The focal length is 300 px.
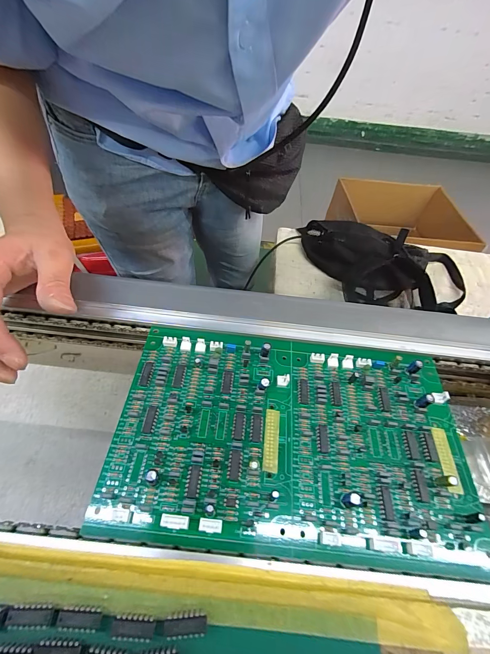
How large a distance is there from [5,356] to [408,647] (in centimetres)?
26.7

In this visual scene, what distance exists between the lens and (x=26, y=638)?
132 mm

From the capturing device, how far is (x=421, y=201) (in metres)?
1.100

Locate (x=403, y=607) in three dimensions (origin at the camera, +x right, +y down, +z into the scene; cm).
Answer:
(8.1, 14.3, 15.1)

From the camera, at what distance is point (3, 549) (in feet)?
0.514

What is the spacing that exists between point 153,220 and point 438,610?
491 millimetres

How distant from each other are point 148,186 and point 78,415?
12.17 inches

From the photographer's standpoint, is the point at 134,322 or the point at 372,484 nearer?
the point at 372,484

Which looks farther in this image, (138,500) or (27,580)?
(138,500)

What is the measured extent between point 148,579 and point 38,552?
6.2 cm

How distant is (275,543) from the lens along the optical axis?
0.569 feet

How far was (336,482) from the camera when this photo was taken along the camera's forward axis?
0.194 metres

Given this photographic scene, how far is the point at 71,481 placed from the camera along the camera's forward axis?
0.275 metres

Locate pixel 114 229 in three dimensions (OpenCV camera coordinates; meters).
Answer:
(-0.198, -0.148, 0.447)

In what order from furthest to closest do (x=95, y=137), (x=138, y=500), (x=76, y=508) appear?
(x=95, y=137) → (x=76, y=508) → (x=138, y=500)

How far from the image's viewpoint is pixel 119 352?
35.5 cm

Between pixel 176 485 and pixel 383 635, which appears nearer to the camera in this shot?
pixel 383 635

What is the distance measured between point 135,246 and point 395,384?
0.435 meters

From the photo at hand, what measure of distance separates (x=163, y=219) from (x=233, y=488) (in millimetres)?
408

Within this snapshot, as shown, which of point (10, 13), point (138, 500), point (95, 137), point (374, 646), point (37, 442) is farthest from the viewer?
point (95, 137)

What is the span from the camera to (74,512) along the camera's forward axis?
10.27 inches

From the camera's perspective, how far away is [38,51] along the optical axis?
0.242m

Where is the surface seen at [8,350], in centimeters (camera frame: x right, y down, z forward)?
(-14.4, 1.4, 18.1)
